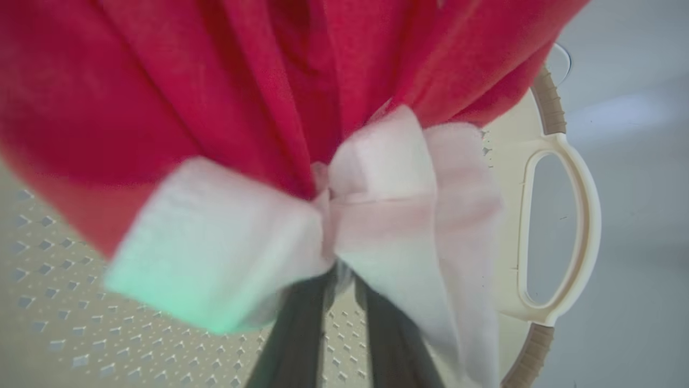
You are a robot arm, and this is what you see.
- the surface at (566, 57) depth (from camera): 45.9 cm.
